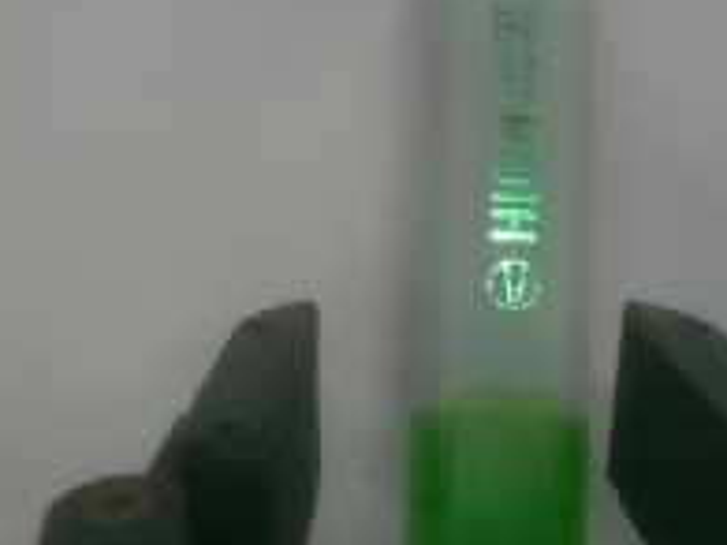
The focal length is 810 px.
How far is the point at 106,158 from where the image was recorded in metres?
0.13

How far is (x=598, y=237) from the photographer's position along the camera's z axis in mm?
127

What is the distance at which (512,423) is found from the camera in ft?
0.35

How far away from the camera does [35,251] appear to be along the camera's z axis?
131mm

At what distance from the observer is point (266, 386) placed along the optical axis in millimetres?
80

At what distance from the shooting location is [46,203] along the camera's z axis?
0.13 metres

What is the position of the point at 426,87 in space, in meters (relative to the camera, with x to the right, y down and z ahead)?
(0.011, -0.030, 0.135)

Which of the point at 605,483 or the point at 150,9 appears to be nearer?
the point at 605,483

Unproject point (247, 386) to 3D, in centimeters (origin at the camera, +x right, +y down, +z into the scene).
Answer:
(-1.1, 1.1, 8.0)

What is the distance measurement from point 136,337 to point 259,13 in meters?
0.06

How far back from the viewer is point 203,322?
0.415 ft

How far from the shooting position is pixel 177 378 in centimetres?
12.5

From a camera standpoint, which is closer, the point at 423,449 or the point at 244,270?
the point at 423,449

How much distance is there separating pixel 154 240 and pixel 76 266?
13 mm

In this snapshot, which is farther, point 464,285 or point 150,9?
point 150,9

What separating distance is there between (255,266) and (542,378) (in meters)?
0.05

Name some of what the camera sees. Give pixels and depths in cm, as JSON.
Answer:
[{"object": "green highlighter", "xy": [497, 479], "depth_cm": 10.4}]
